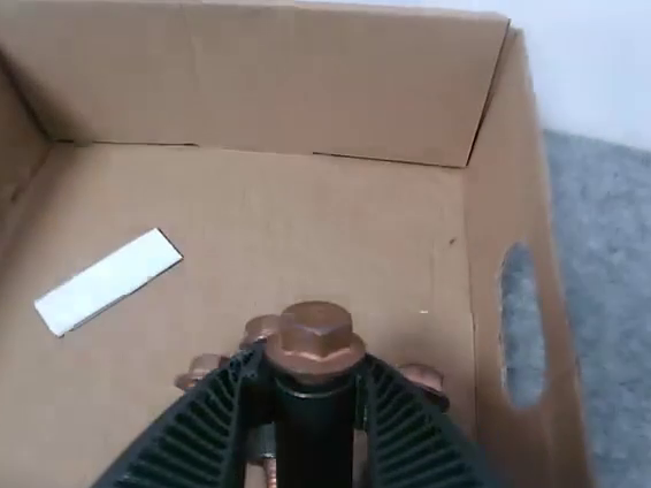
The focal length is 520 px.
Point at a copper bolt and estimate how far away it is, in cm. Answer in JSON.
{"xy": [316, 345], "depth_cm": 11.2}
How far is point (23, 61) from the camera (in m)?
0.193
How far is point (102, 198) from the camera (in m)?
0.212
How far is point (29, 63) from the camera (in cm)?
19.4
